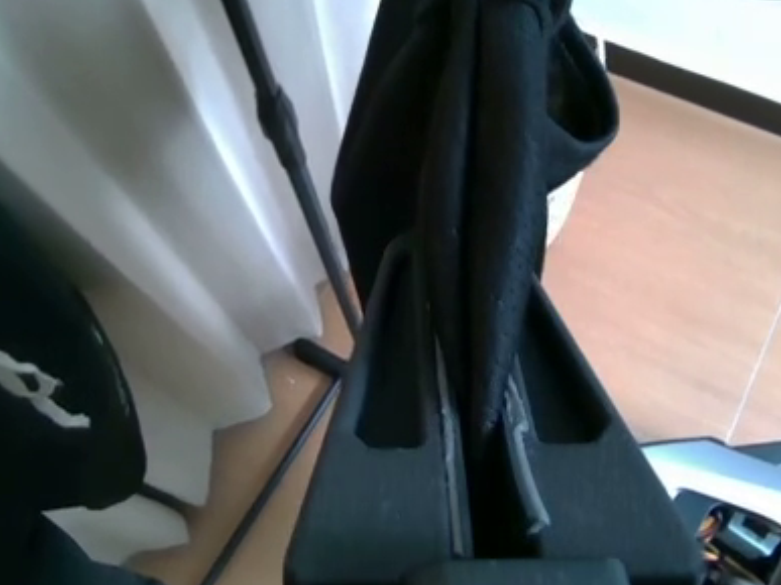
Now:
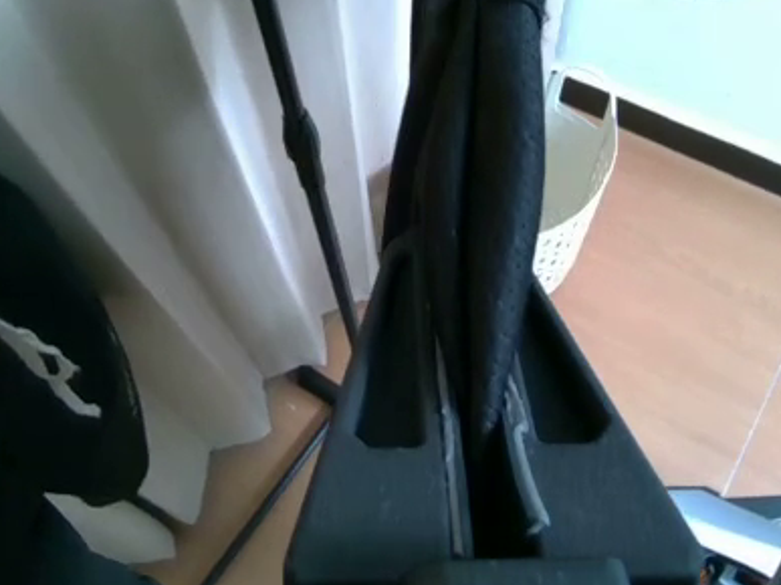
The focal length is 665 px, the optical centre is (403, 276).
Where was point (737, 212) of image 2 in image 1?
[731, 153]
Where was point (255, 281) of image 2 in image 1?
[242, 260]
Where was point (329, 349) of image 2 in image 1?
[325, 320]
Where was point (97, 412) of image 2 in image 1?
[86, 422]
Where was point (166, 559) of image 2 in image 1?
[178, 545]
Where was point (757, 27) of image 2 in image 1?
out of view
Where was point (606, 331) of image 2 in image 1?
[603, 284]
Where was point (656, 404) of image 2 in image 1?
[657, 354]
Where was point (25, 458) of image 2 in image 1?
[11, 482]
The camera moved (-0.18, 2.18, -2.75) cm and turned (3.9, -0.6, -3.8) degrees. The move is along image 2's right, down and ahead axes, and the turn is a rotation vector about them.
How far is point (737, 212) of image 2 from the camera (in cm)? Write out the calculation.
Match in image 1: (731, 153)
Lens distortion: small
Corrected for the turn = (731, 153) rotated by (-3.9, 0.6, 3.8) degrees = (743, 221)
Disparity in y = 221 - 212 = 9 px, too small to triangulate
Depth by eye ~ 152.9 cm
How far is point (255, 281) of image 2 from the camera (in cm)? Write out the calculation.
Match in image 1: (242, 260)
Lens distortion: small
Corrected for the turn = (242, 260) rotated by (-3.9, 0.6, 3.8) degrees = (249, 295)
Disparity in y = 295 - 281 = 14 px
Pixels from centre = 295 - 276 = 19 px
Depth = (focal length * move down - pixels from centre * move ahead) / disparity = (665 * 2.18 - 19 * (-2.75)) / 14 = (1449.7 - (-52.25)) / 14 = 1501.95 / 14 = 107.3 cm
